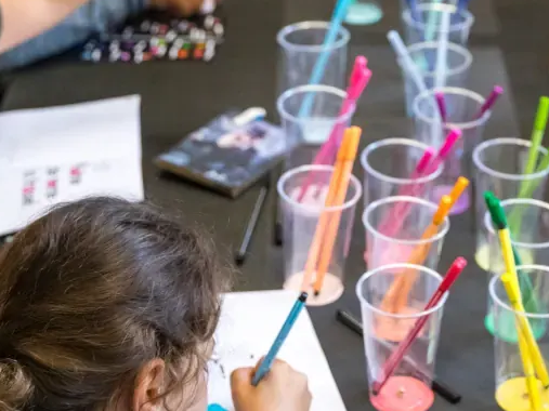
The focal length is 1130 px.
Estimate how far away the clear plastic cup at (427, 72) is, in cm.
144.5
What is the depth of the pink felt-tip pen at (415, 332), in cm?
100.4
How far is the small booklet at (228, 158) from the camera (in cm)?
133.8
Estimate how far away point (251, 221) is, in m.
1.244
